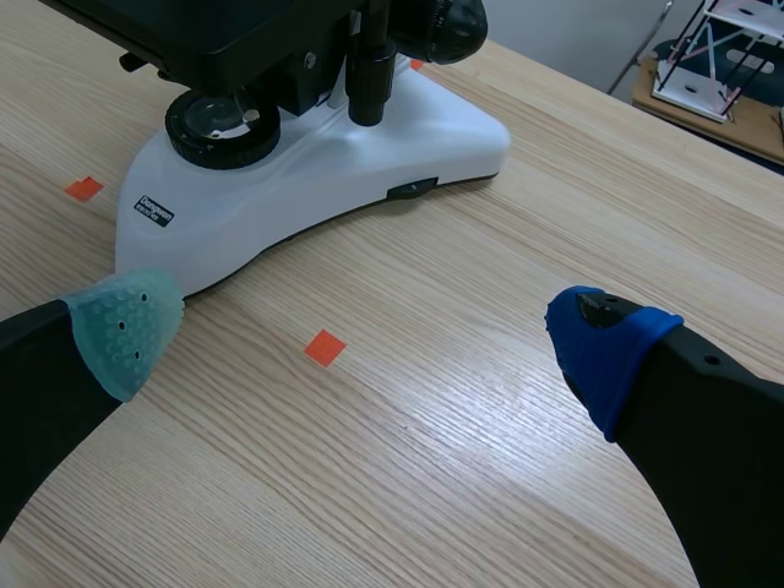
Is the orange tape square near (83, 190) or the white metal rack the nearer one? orange tape square
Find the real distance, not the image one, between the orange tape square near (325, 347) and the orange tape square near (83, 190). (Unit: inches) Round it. 8
